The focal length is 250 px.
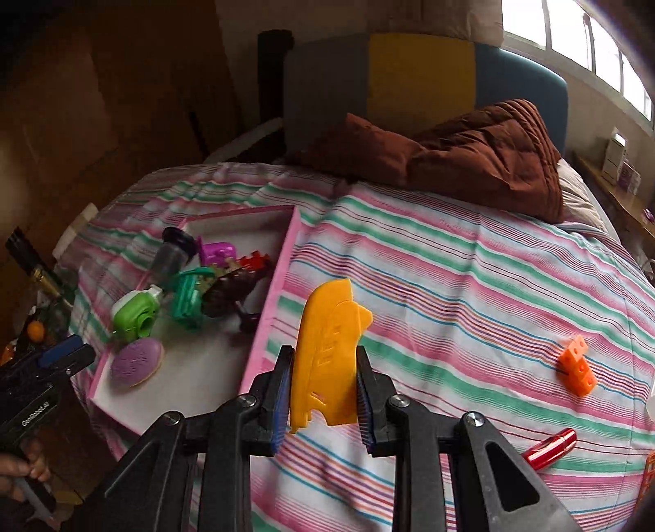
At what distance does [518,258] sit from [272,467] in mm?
355

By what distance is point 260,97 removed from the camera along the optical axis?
922 mm

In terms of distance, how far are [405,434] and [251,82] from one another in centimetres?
158.3

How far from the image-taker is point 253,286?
0.748ft

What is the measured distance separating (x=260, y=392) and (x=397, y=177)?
1.181ft

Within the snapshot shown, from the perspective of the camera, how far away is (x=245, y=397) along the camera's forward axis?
3.14 inches

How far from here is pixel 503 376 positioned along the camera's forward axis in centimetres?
17.5

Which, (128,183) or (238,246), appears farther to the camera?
(128,183)

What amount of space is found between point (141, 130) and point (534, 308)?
1356 mm

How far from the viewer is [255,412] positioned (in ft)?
0.247

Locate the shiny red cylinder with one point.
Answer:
(551,448)

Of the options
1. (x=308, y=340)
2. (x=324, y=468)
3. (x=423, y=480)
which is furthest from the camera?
(x=324, y=468)

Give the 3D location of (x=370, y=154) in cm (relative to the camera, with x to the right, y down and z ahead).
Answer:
(7.4, -20.1, 34.4)

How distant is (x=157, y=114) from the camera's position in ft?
2.493

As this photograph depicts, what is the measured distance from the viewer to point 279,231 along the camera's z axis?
1.063 ft

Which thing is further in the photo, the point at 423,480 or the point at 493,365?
the point at 493,365

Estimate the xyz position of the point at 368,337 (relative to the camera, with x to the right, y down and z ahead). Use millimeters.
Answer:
(41, 47, 219)

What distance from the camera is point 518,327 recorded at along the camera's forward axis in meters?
0.202
